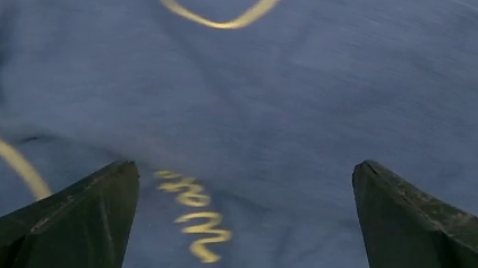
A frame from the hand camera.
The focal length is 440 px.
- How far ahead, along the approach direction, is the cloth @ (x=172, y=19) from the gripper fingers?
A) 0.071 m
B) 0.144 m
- B
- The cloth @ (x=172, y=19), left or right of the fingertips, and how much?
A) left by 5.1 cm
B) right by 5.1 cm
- A
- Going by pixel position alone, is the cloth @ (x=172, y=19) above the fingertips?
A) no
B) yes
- B
